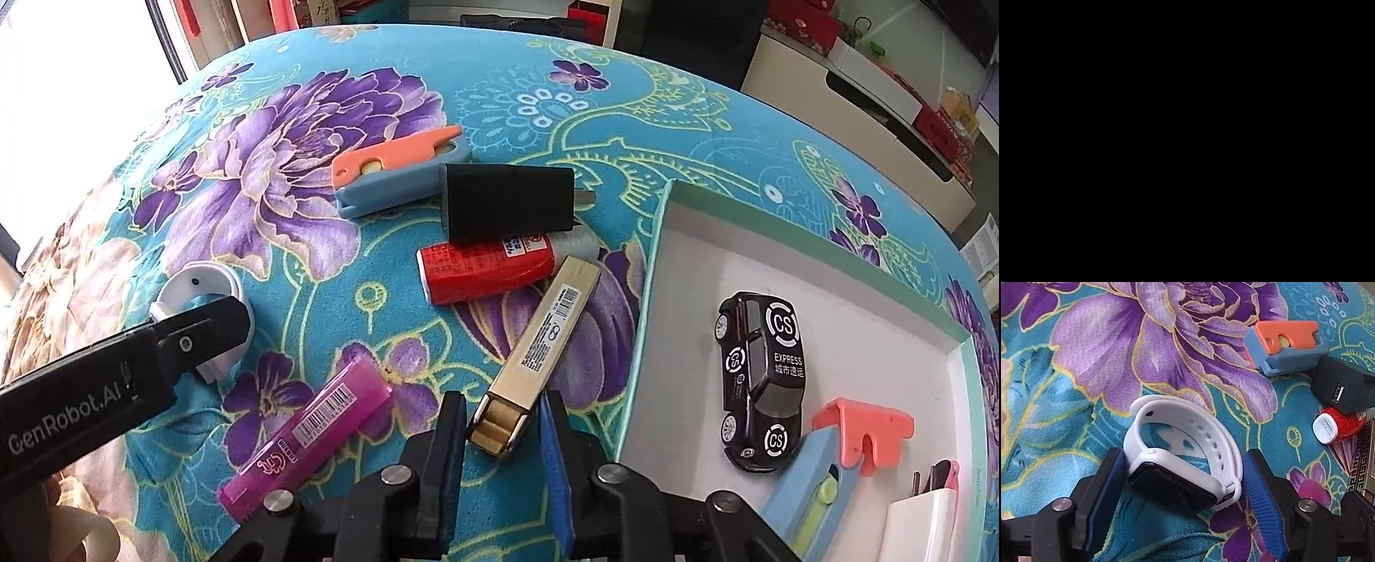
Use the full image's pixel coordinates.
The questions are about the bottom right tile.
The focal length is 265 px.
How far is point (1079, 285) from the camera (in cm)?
16.4
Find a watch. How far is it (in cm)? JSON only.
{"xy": [1182, 464], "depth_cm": 10.4}
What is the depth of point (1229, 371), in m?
0.170
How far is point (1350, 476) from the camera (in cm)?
16.3
